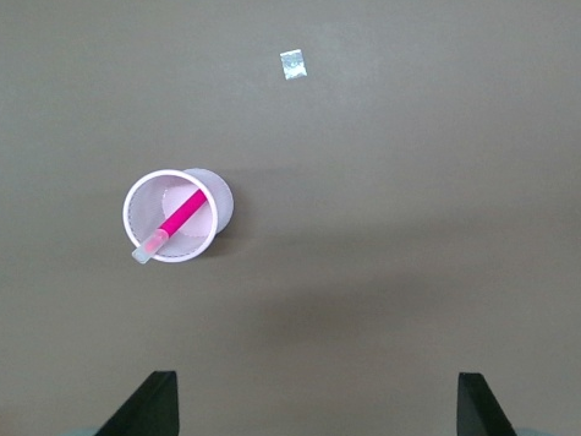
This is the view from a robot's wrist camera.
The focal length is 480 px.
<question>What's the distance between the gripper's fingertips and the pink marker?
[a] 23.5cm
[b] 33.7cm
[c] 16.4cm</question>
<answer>b</answer>
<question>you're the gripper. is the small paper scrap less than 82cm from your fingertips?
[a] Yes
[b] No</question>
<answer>a</answer>
